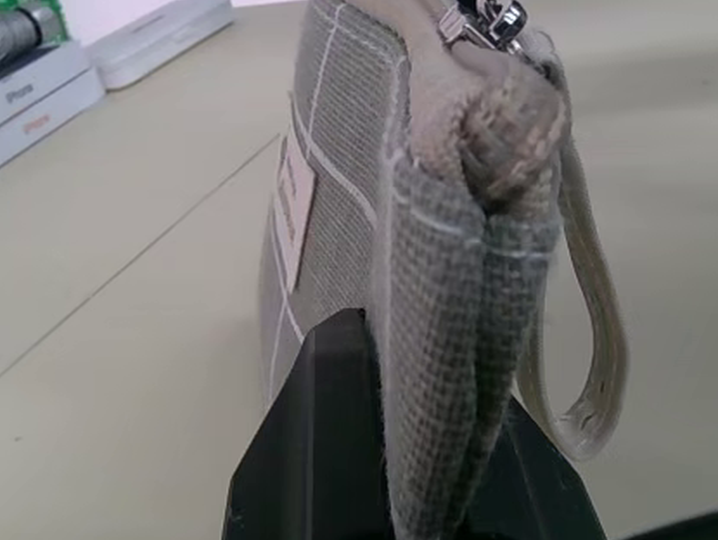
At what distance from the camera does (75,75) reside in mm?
579

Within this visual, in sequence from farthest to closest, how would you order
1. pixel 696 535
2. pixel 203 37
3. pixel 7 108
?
pixel 203 37 > pixel 7 108 > pixel 696 535

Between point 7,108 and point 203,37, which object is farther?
point 203,37

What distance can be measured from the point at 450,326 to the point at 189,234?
0.307m

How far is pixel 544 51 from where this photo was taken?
0.078 m

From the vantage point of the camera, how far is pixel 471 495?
0.061 metres

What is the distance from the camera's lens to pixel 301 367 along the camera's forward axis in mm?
76

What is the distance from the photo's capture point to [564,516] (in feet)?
0.201

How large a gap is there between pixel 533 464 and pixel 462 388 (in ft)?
0.047

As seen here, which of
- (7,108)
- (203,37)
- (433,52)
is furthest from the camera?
(203,37)

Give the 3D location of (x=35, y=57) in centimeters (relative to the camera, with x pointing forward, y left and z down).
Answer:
(56.4, 27.3, -18.0)

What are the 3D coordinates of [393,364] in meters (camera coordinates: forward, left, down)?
(0.062, -0.003, 0.008)

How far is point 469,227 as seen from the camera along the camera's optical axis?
0.192 feet

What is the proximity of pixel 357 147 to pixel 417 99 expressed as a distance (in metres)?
0.048

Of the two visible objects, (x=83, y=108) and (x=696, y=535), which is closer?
(x=696, y=535)

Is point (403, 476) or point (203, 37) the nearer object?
point (403, 476)

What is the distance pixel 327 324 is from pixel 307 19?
0.069 m

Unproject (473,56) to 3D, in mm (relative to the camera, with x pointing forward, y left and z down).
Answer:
(74, -12, -23)

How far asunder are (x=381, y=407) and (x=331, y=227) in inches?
2.52

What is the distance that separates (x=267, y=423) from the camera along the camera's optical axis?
0.071 metres

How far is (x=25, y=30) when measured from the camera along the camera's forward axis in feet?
1.890

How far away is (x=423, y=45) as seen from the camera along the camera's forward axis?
8.6cm
